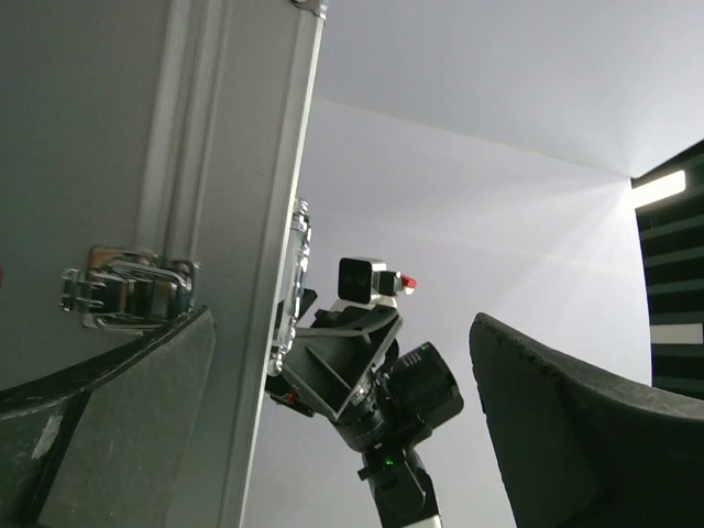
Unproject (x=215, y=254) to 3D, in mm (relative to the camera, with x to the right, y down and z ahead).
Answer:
(-46, -4, 153)

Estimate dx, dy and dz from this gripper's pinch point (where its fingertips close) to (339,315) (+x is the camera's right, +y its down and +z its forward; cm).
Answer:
(-0.2, 2.4, 23.9)

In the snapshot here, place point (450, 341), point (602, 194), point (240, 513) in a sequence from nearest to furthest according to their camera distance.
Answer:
1. point (240, 513)
2. point (450, 341)
3. point (602, 194)

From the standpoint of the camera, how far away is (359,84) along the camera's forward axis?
819mm

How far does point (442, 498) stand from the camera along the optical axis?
0.73 meters

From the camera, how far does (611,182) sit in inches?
38.95

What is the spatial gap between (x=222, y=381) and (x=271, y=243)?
0.05 meters

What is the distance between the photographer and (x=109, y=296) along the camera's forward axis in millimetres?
142

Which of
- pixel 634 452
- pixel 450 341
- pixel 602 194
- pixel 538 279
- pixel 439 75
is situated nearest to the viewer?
pixel 634 452

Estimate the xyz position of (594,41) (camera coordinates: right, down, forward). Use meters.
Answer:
(0.372, -0.335, 0.632)

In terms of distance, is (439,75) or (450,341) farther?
(450,341)

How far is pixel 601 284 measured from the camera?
3.052ft

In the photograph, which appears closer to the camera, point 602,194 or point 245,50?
point 245,50

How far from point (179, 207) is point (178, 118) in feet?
0.10

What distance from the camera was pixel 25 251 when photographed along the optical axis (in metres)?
0.14

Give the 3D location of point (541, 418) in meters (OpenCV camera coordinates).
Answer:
(0.043, 0.033, 0.093)

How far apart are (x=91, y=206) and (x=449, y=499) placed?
771 millimetres

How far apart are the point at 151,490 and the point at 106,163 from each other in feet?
0.34

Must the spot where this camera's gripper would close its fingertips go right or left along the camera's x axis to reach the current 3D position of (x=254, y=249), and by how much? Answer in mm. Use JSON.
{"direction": "left", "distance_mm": 31}

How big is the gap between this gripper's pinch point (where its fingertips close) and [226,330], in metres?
0.04

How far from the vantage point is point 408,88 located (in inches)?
31.91

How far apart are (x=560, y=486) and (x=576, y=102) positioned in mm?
848

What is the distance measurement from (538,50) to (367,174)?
0.36m

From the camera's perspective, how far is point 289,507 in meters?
0.72

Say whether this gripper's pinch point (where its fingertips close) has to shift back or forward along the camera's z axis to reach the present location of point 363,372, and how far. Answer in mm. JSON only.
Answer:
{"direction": "forward", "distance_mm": 169}

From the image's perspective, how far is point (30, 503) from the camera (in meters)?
0.07

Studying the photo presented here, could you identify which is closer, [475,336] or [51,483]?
[51,483]
